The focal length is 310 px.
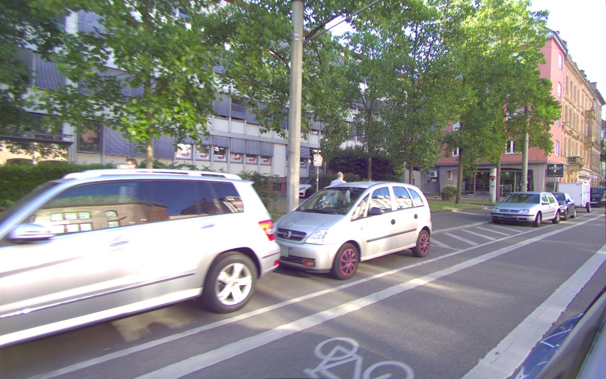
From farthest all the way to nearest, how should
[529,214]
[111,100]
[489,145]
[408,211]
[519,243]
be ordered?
[489,145] > [529,214] > [111,100] > [519,243] > [408,211]

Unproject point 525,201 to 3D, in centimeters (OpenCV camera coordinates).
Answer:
(985, 63, 1359)

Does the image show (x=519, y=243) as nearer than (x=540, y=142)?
Yes

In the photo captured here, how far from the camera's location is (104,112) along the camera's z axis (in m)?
8.85

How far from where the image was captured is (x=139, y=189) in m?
3.28

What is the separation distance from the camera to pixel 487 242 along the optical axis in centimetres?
849

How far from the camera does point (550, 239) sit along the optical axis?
29.8 feet

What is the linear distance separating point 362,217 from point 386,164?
21.8 meters

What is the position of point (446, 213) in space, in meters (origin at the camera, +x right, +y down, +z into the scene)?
(7.43, 1.32, 15.81)

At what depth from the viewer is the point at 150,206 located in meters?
3.28

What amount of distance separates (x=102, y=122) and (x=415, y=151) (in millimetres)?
14170

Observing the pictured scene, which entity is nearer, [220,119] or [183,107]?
[183,107]

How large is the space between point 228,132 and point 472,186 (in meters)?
33.6

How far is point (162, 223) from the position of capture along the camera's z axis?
3.26 m

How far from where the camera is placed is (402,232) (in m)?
6.24

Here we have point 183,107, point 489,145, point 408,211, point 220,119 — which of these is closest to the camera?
point 408,211

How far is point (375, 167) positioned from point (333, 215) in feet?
71.0

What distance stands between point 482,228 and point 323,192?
776cm

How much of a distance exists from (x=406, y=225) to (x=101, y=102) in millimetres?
8754

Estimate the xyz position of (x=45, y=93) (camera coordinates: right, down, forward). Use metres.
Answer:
(-6.21, -2.17, 7.66)

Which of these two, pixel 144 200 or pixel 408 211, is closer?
pixel 144 200

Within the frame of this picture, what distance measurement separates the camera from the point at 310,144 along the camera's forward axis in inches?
1211

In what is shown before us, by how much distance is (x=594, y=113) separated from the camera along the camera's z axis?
1756 inches
